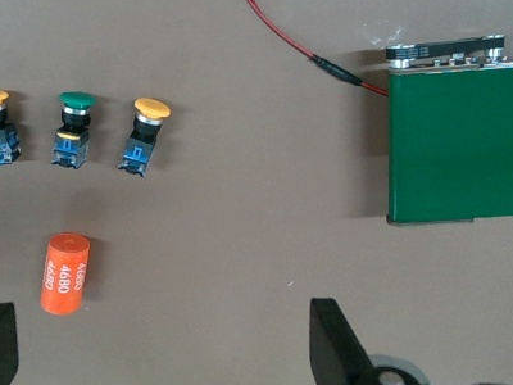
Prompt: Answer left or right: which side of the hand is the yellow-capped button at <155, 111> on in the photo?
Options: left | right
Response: left

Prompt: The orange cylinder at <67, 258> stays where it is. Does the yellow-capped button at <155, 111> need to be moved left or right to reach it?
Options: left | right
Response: left

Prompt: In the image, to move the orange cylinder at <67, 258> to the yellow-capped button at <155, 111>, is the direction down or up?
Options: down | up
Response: up

